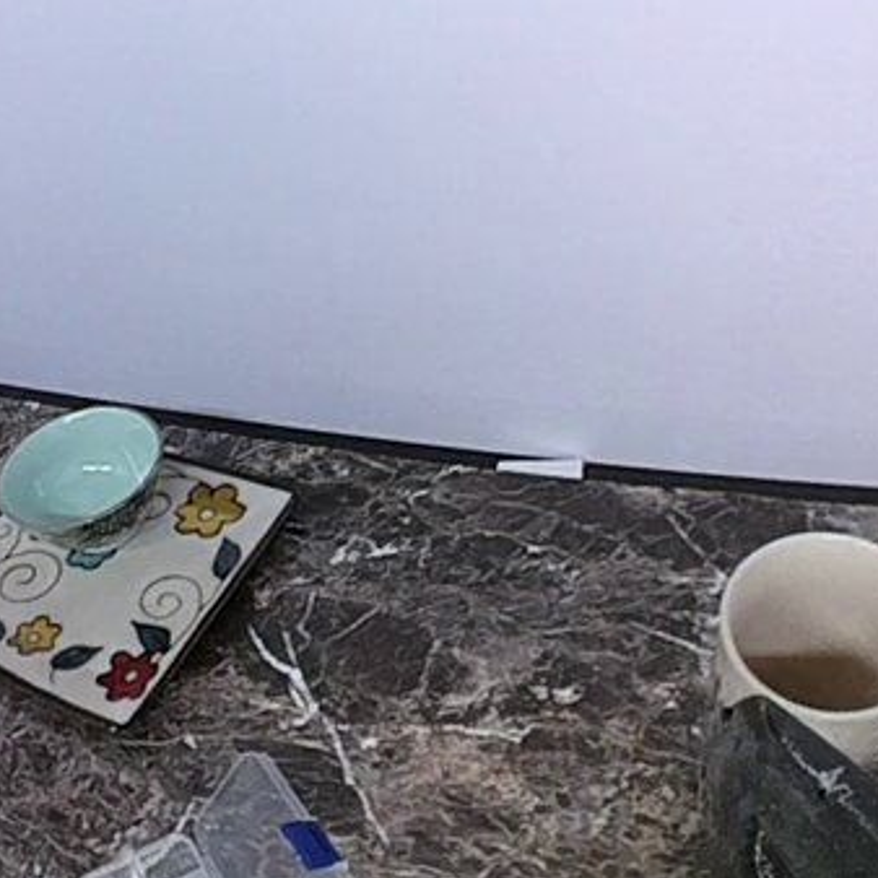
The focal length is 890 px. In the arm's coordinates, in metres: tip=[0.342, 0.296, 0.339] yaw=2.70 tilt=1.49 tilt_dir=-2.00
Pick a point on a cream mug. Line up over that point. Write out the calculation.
Cream mug: pixel (829, 627)
Where the gripper would land: below the image
Gap right in the image ≈ 0.182 m
Gap up in the image ≈ 0.161 m
Image right, in the arm's axes = (cos(yaw), sin(yaw)) = (cos(2.70), sin(2.70)) = (-0.904, 0.427)
Image up, in the arm's axes = (-sin(yaw), cos(yaw)) = (-0.427, -0.904)
Move = gap right · image right + gap up · image up = 0.182 · (-0.904, 0.427) + 0.161 · (-0.427, -0.904) = (-0.233, -0.068) m
Goal = tip + move = (0.342, 0.296) + (-0.233, -0.068) = (0.109, 0.228) m
Length of the move = √((-0.233)² + (-0.068)²) = 0.243 m
Lined up before the move (within 0.02 m)? 0.243 ≥ 0.02, so no
